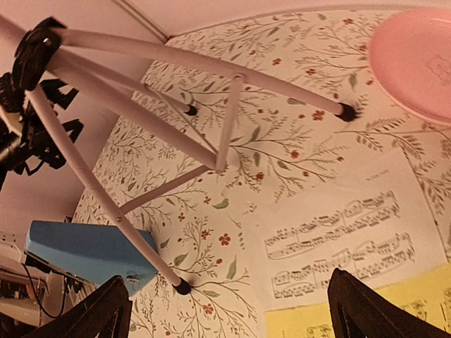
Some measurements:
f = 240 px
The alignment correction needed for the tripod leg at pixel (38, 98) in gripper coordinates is 13.7 cm left and 7.6 cm up.
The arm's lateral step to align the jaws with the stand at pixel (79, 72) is 11.3 cm left.
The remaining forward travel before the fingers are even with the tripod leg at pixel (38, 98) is 7.8 cm.
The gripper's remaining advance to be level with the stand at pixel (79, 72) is 10.4 cm.
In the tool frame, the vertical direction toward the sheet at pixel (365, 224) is down.
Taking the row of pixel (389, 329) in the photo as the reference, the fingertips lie above it.
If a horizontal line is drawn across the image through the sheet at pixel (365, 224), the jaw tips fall below it.
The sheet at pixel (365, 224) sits 17.9 cm from the gripper's fingertips.
